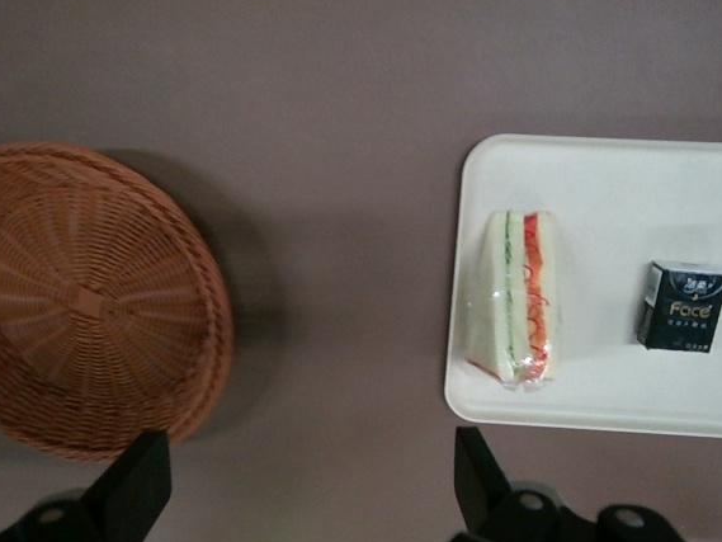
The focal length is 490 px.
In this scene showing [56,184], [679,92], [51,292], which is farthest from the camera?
[51,292]

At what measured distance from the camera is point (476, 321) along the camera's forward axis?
0.433 meters

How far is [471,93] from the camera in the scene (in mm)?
391

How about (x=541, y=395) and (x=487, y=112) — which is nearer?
(x=487, y=112)

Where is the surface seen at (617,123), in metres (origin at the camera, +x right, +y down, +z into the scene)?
(0.205, -0.118, 0.385)

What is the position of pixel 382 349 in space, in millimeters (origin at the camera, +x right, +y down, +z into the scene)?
(21, 74, 462)

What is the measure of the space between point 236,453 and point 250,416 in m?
0.048

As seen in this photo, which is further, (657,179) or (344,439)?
(344,439)

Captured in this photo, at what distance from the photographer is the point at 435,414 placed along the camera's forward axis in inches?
18.73

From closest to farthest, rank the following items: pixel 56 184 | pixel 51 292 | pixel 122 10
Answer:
pixel 122 10 < pixel 56 184 < pixel 51 292

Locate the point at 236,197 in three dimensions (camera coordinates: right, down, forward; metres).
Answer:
(-0.108, -0.064, 0.434)

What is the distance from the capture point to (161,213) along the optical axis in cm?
38.8

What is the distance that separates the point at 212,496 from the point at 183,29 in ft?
1.499

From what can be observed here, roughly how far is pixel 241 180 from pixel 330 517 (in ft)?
1.180

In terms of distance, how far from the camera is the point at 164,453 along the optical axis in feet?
0.468

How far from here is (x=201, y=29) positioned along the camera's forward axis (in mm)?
398

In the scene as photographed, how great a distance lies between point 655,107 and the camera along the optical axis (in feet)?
1.244

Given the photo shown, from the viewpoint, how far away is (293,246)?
17.39 inches

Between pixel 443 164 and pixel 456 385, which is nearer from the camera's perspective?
pixel 443 164

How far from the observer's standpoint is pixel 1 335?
0.483m

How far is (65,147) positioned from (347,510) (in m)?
0.429

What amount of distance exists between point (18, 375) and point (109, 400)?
88mm

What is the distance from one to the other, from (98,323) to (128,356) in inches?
1.64
